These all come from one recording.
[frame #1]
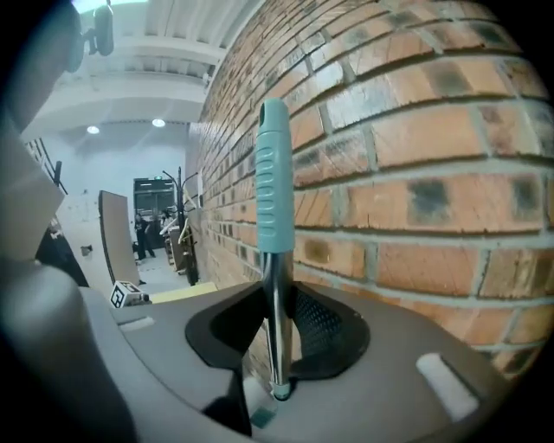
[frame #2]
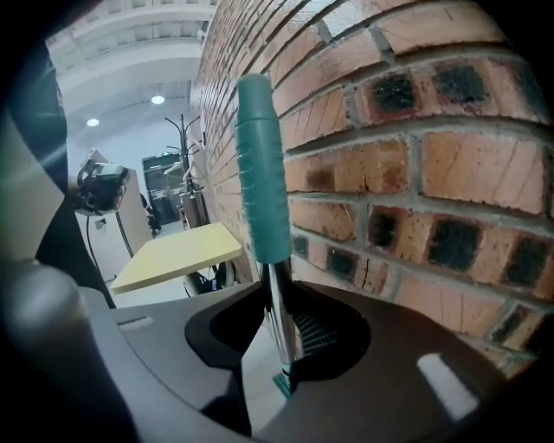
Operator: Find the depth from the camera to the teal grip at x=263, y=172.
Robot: ~7.2 cm
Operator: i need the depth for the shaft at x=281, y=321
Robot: ~9.6 cm
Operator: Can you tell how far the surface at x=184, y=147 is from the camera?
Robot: ~90.9 cm
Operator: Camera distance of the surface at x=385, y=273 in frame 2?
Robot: ~10.8 cm
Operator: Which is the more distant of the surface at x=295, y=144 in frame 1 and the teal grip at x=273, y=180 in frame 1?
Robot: the surface at x=295, y=144 in frame 1
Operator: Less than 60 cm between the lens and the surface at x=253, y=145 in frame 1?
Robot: yes
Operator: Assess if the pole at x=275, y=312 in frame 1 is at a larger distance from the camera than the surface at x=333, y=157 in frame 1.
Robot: no
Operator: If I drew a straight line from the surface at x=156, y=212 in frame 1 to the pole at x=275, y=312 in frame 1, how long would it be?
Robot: ~696.7 cm
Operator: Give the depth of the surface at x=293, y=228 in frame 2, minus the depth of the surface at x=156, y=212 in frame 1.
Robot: -433.5 cm
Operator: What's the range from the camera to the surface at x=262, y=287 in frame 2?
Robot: ~9.7 cm
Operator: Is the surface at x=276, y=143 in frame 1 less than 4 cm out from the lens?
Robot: no
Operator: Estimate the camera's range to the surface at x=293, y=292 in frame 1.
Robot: ~10.0 cm
